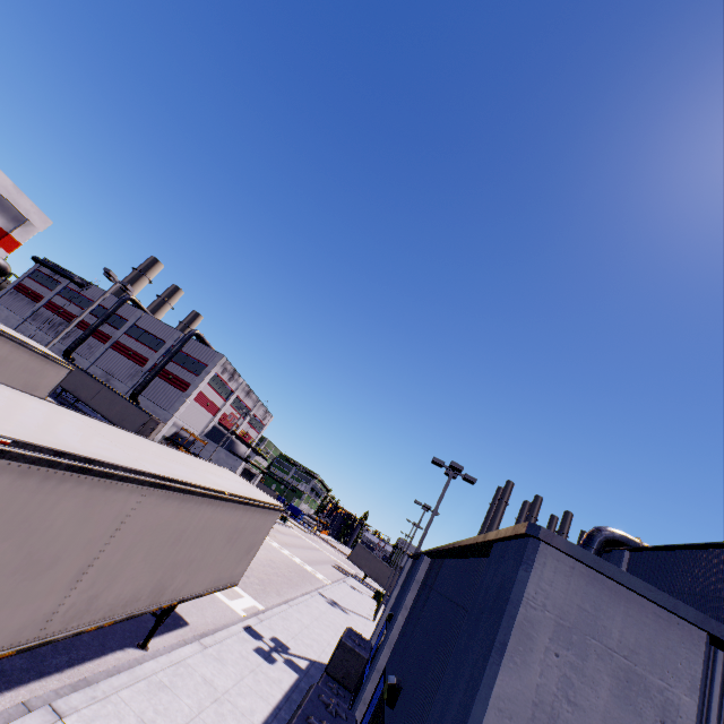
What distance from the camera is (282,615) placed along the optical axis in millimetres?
16453

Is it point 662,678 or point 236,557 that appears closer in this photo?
point 662,678

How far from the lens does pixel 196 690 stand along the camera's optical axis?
804cm

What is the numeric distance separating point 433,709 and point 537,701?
1.04 meters

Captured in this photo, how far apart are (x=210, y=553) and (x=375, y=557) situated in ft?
163

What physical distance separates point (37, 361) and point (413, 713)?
60.3 ft

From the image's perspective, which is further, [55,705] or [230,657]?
[230,657]

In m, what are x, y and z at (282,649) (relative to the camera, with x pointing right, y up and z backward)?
(-2.85, -10.29, -12.94)

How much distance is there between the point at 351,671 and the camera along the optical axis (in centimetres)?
1025

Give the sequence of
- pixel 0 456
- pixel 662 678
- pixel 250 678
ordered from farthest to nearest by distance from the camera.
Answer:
pixel 250 678 > pixel 0 456 > pixel 662 678

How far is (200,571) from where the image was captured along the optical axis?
9305 mm

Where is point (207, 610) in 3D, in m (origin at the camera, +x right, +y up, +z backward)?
(-5.55, -8.92, -13.00)

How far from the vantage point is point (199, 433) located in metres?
53.1

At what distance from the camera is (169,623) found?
10.6 m

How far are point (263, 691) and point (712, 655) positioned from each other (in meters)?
11.3

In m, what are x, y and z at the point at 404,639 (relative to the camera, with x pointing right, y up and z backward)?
(0.84, -5.51, -7.18)

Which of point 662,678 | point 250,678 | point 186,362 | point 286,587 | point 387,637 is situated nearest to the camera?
point 662,678

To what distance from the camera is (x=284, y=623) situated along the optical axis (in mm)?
15648

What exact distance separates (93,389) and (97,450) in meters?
43.3

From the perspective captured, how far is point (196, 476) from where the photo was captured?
8367 mm

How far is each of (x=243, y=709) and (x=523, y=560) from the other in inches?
392

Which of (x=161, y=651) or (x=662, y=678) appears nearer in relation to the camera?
(x=662, y=678)

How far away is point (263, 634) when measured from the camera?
43.4 ft
